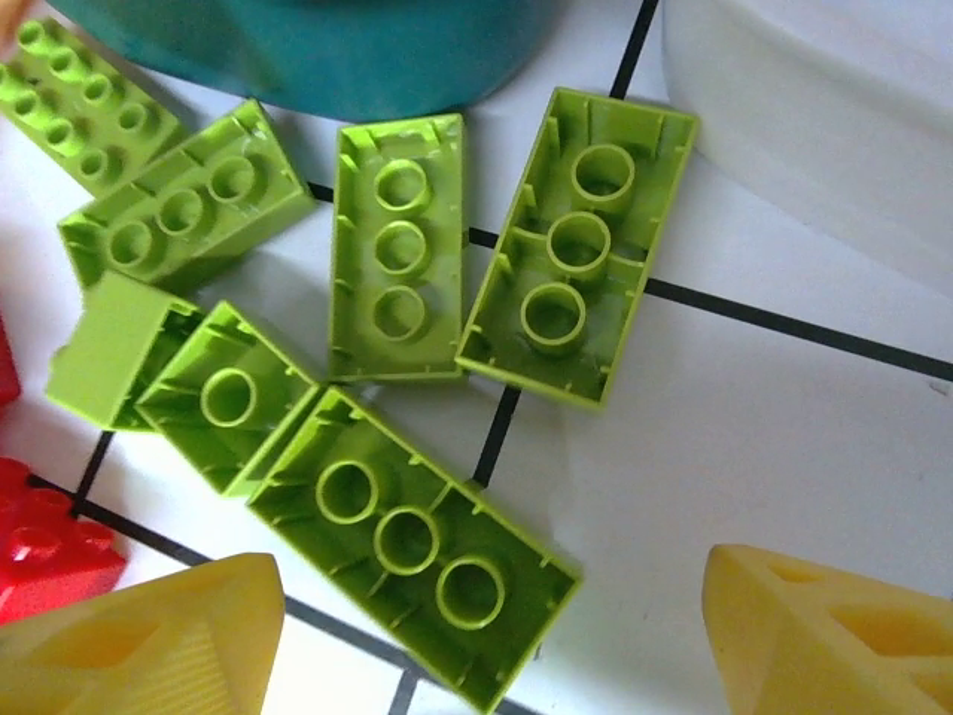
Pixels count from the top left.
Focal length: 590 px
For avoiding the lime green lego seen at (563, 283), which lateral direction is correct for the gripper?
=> left
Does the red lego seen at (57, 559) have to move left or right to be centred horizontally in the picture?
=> right
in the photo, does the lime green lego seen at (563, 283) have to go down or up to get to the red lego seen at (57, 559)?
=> down
